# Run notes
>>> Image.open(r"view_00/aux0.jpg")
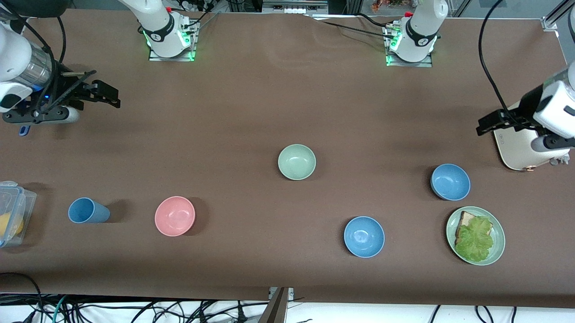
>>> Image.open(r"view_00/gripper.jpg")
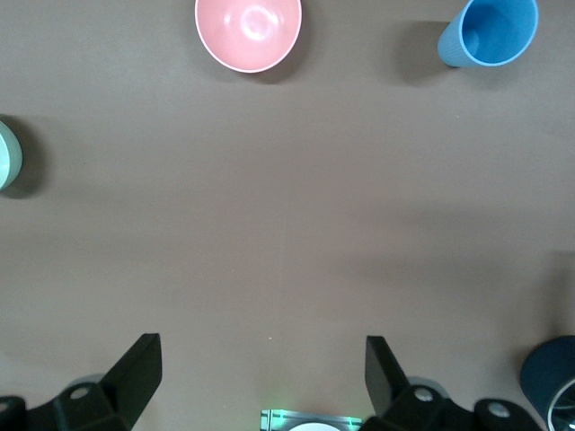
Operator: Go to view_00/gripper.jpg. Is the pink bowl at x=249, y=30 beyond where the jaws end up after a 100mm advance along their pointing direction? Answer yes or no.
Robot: Yes
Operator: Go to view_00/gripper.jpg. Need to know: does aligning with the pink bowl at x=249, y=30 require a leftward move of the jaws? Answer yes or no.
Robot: Yes
